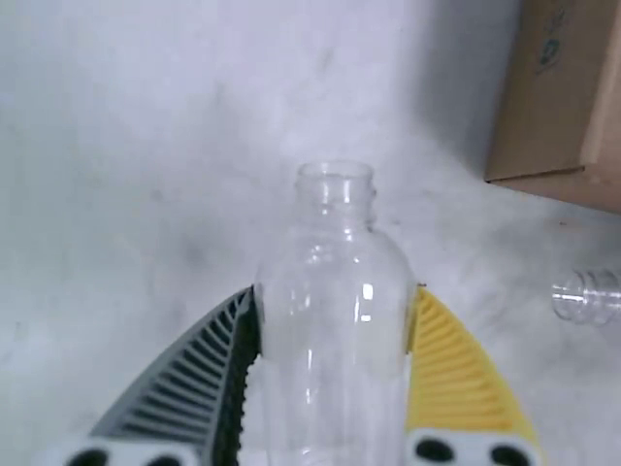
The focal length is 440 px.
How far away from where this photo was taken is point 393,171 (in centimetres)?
15.8

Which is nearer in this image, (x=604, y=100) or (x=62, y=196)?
(x=604, y=100)

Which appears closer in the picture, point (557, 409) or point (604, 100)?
point (604, 100)

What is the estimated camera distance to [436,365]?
10.1 centimetres

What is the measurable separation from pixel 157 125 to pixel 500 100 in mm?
122

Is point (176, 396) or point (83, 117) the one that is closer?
point (176, 396)

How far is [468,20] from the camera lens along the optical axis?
0.16 m

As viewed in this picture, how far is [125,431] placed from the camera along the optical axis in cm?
7.9

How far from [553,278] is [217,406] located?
5.21 inches

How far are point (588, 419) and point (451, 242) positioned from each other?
85mm

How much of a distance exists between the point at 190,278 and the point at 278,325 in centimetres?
4.2

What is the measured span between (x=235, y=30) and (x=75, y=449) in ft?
0.44

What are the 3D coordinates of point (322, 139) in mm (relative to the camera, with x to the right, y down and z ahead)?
(3, -34, 156)

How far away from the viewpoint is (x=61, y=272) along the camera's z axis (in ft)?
0.50

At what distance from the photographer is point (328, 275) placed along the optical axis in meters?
0.13

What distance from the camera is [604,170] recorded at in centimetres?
10.4

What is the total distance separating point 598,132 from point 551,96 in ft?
0.09

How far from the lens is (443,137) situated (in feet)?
0.52

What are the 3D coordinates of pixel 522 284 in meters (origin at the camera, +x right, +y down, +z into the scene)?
(0.077, 0.018, 0.161)

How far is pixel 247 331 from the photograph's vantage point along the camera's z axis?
115mm

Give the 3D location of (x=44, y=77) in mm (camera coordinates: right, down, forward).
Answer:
(-93, -54, 151)
